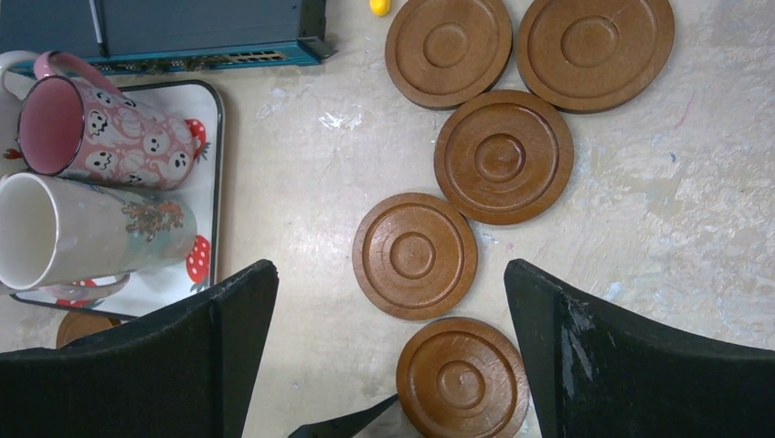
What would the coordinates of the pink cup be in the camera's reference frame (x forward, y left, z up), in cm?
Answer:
(32.6, 24.9, 7.3)
